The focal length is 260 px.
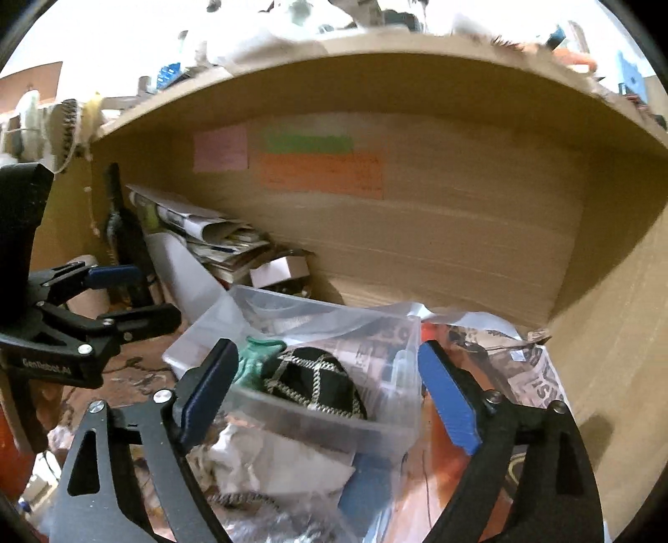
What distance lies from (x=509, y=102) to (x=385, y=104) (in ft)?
0.50

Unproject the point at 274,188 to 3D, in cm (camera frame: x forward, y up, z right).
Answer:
(40.4, 14.7, -8.9)

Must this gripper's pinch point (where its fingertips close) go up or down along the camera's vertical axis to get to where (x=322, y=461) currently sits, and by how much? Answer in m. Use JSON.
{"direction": "down", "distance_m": 0.129}

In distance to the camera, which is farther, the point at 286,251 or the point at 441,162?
the point at 286,251

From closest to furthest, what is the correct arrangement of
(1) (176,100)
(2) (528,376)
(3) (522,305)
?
(1) (176,100), (2) (528,376), (3) (522,305)

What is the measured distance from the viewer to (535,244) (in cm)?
27.9

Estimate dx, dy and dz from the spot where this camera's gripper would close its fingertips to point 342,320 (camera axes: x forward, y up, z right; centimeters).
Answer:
(21.0, -2.1, 1.8)

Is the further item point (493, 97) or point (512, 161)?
point (512, 161)

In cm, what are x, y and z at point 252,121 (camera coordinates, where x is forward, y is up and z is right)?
(36.2, 26.0, -12.6)

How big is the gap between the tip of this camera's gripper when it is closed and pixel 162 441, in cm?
9.3

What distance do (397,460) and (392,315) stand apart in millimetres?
169

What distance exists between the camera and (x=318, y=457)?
0.630ft

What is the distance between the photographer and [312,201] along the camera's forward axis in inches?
15.39

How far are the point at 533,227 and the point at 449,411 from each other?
0.33 metres

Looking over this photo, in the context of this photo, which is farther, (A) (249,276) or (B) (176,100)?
(A) (249,276)

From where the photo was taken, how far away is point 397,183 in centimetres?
33.2

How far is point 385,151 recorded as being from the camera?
1.044ft

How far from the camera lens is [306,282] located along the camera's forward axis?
42.3 centimetres

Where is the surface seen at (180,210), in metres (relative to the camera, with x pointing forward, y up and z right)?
(0.336, 0.101, -0.224)

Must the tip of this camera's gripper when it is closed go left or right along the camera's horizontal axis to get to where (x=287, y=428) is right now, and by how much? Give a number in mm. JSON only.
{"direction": "left", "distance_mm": 39}

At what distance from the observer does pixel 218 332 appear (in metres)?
0.31

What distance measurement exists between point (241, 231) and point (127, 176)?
273 mm

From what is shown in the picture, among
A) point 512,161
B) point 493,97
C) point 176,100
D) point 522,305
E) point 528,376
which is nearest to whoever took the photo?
point 493,97

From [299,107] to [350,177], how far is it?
0.412ft

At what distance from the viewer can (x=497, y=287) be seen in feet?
1.08

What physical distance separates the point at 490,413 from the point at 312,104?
34.0 cm

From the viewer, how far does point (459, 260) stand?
1.117 ft
